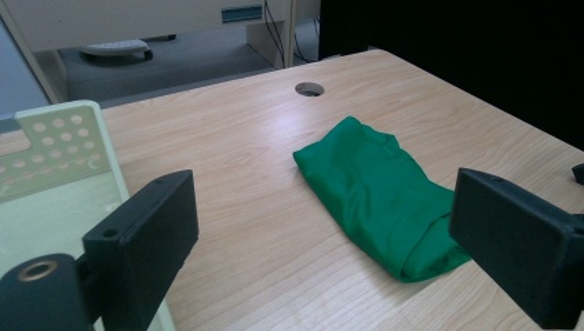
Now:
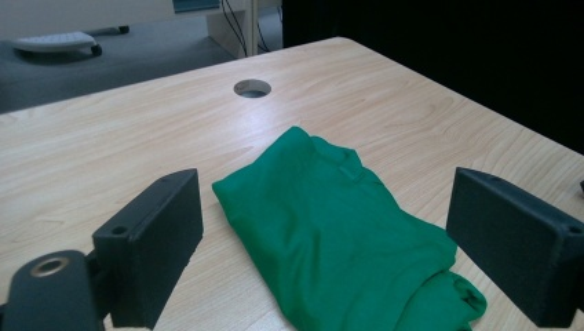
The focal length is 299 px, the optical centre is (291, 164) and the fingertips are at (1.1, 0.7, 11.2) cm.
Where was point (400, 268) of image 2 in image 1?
[425, 208]
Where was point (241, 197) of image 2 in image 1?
[315, 162]
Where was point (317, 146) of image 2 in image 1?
[366, 131]
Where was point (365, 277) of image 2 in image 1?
[402, 213]
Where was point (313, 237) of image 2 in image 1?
[365, 189]
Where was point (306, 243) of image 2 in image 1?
[361, 192]
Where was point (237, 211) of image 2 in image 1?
[313, 170]
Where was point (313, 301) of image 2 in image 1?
[368, 223]
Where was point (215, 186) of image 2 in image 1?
[296, 154]
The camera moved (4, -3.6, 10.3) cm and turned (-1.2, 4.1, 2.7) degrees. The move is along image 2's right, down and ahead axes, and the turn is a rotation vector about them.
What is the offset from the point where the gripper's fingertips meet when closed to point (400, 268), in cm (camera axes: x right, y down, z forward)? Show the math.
In image 1: (425, 208)
Lens distortion: small
With the camera's turn undone = (425, 208) rotated by (1.2, -4.1, -2.7) degrees = (401, 195)
Disparity in y = 195 - 268 = -73 px
Pixels from centre = 195 - 164 = 31 px
Depth = (focal length * move down - pixels from centre * move ahead) / disparity = (299 * (-3.6) - 31 * 10.3) / (-73) = (-1076.4 - 319.3) / (-73) = -1395.7 / (-73) = 19.1 cm
Right of the camera = (x - centre x) * depth / focal length = (400 - 291) * 19.1 / 299 = 7.0 cm
Down from the camera = (y - centre y) * depth / focal length = (268 - 164) * 19.1 / 299 = 6.6 cm
From the fingertips = (right, down, depth) - fingertips = (7.0, 6.6, 19.1) - (1.1, 0.7, 11.2) = (5.9, 5.9, 7.9) cm
Between the fingers? no
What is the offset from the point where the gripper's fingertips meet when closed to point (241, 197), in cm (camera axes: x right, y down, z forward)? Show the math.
In image 1: (315, 162)
Lens distortion: small
With the camera's turn undone = (315, 162) rotated by (1.2, -4.1, -2.7) degrees = (293, 155)
Disparity in x = 293 - 241 = 52 px
Pixels from centre = 293 - 291 = 2 px
Depth = (focal length * move right - pixels from centre * move ahead) / disparity = (299 * 4 - 2 * 10.3) / 52 = (1196 - 20.6) / 52 = 1175.4 / 52 = 22.6 cm
Right of the camera = (x - centre x) * depth / focal length = (241 - 291) * 22.6 / 299 = -3.8 cm
Down from the camera = (y - centre y) * depth / focal length = (197 - 164) * 22.6 / 299 = 2.5 cm
From the fingertips = (right, down, depth) - fingertips = (-3.8, 2.5, 22.6) - (1.1, 0.7, 11.2) = (-4.9, 1.8, 11.4) cm
Between the fingers? no
